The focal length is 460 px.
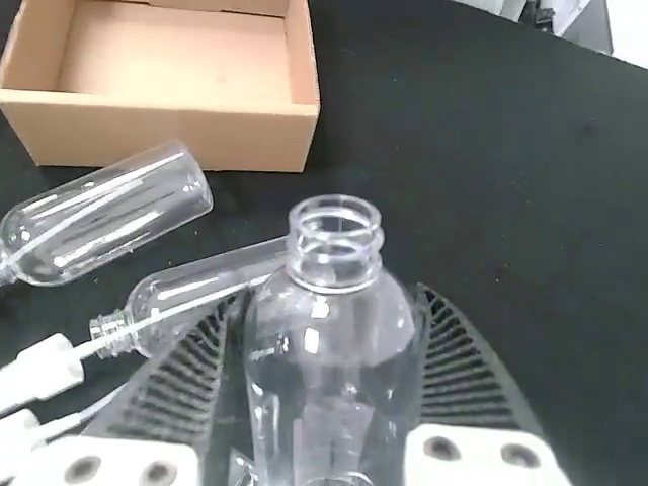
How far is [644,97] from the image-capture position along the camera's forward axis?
359mm

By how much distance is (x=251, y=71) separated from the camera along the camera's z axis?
309 millimetres

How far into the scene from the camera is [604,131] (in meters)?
0.333

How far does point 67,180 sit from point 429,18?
0.957 ft

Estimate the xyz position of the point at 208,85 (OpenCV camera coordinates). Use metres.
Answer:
(-0.071, -0.099, 0.298)

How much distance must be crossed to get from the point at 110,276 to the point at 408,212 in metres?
0.167

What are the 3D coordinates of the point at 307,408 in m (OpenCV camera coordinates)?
(-0.003, 0.040, 0.108)

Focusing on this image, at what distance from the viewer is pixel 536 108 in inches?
13.16

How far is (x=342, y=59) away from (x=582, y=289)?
0.713ft

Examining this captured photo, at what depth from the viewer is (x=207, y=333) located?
10.8 centimetres

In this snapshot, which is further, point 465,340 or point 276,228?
point 276,228

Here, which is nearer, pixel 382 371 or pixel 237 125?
pixel 382 371

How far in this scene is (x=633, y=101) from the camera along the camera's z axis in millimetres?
355

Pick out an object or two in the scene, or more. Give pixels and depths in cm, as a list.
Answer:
- cardboard box (171, 127): 23.4 cm
- uncapped bottle (328, 354): 10.5 cm

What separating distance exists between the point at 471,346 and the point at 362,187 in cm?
18.5

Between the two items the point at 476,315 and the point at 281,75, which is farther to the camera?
the point at 281,75

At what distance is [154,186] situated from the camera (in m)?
0.223

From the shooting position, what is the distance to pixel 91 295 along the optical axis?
224 millimetres
